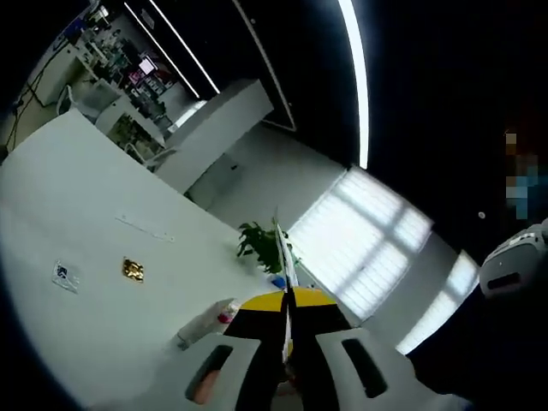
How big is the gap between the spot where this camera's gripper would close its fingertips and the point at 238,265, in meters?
0.990

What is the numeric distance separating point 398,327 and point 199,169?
4.059m

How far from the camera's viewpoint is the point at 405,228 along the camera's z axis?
2183 mm

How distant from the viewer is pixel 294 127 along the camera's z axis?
350.8cm

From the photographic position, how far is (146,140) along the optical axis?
2501 millimetres

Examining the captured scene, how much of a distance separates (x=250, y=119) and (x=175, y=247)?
3011 millimetres

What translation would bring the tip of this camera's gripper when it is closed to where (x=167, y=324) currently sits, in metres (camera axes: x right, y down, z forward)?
(-0.250, 0.222, 0.164)

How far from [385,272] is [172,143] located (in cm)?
390.8

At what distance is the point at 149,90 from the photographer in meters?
3.629

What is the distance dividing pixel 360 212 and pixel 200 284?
254.2 cm

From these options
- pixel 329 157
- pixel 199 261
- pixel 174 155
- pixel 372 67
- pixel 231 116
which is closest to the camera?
pixel 199 261

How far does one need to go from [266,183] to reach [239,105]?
1511 millimetres

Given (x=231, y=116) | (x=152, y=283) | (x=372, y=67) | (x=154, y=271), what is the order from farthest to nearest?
(x=231, y=116), (x=372, y=67), (x=154, y=271), (x=152, y=283)

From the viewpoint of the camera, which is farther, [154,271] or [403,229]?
[403,229]

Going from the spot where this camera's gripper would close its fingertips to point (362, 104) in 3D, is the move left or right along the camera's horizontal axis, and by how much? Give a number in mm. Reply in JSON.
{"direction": "right", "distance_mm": 925}

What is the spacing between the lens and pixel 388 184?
2543 mm

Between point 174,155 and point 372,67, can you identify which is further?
point 174,155

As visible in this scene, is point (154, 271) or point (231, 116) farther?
point (231, 116)

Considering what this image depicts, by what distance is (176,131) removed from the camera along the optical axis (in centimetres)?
276.1

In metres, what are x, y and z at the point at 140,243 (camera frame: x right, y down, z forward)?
(-0.423, 0.119, 0.433)

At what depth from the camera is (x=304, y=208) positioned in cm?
288.7

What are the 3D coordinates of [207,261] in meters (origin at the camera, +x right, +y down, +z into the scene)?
(-0.316, 0.255, 0.745)

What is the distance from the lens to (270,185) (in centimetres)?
326.2

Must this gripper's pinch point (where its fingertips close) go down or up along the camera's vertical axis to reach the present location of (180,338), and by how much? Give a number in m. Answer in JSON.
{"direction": "down", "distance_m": 0.228}

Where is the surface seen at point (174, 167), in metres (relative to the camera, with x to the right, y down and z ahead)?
(-1.747, -0.635, 2.656)

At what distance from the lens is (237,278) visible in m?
0.852

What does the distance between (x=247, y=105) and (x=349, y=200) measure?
7.856 ft
